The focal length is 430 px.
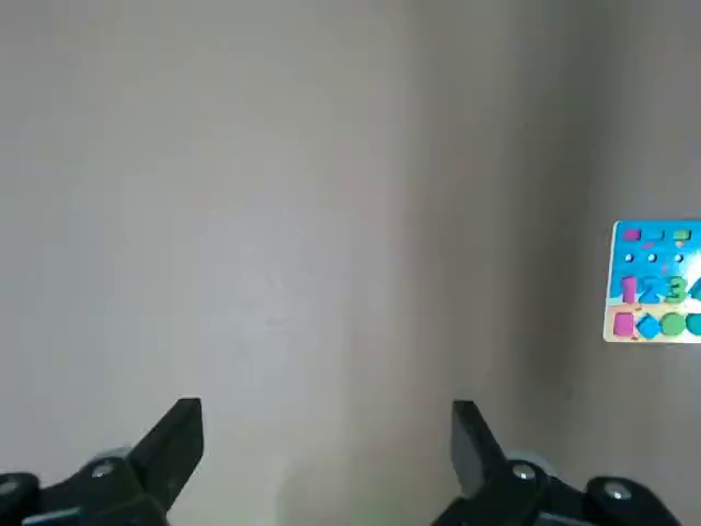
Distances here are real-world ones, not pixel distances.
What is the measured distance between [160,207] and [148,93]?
154 millimetres

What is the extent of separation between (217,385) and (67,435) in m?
0.251

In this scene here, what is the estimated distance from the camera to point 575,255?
1.978ft

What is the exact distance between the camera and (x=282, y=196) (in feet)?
1.942

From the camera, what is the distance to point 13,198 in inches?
23.41

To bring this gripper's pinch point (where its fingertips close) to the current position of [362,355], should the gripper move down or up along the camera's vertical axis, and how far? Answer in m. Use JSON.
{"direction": "down", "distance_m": 0.077}

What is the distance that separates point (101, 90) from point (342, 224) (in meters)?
0.374

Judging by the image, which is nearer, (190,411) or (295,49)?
(190,411)

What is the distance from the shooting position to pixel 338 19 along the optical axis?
55.7cm

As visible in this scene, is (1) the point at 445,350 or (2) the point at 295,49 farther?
(1) the point at 445,350

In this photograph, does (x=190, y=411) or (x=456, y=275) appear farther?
(x=456, y=275)

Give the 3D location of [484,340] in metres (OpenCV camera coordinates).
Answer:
(0.194, 0.104, 0.621)

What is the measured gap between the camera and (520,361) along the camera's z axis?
626mm

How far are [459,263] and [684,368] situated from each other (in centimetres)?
37.8

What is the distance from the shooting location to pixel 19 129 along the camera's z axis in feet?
1.903

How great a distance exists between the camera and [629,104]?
0.571 meters

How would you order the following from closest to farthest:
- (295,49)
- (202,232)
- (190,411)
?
(190,411)
(295,49)
(202,232)

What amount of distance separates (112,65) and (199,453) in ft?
1.992

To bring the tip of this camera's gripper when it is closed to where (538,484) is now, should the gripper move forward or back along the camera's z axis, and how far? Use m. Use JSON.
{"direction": "back", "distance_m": 0.065}

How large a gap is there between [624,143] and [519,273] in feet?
0.744

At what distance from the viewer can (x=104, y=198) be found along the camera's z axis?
0.594 meters

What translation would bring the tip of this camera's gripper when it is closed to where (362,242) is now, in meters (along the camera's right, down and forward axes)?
(0.022, -0.088, 0.445)

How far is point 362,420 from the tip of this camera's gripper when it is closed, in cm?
51.8

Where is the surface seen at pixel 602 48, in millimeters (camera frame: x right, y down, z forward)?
(334, -294, 561)

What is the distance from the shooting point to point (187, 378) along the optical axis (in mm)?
634

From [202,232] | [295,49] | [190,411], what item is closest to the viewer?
[190,411]

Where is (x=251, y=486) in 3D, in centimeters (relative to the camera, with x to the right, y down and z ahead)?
(-15.8, 34.0, 66.1)
